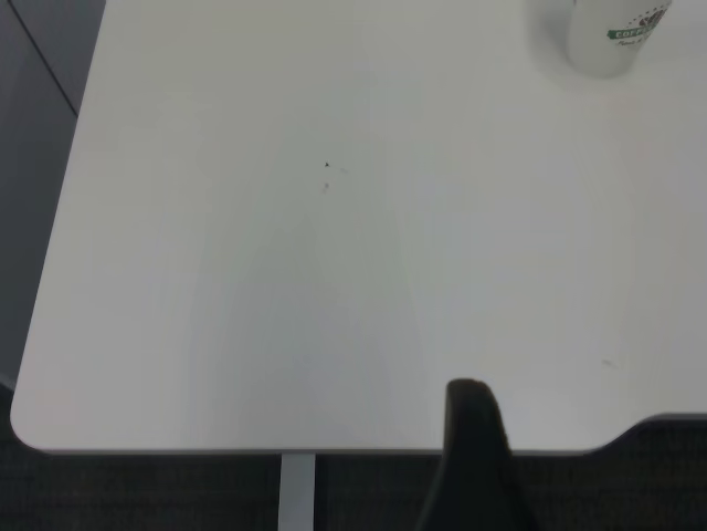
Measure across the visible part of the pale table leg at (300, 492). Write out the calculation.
True size ≈ 6.4 cm
Edge pixels: (280, 492), (314, 492)
Size in pixels = 314 − 280 = 34 px
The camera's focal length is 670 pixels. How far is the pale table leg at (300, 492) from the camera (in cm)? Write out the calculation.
Depth = focal length × true size ÷ size in pixels = 670 × 6.4 ÷ 34 = 126.1 cm
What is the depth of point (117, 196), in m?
0.569
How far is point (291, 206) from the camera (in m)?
0.557
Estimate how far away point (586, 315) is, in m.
0.505
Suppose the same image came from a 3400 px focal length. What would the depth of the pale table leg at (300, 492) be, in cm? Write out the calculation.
Depth = focal length × true size ÷ size in pixels = 3400 × 6.4 ÷ 34 = 640.0 cm
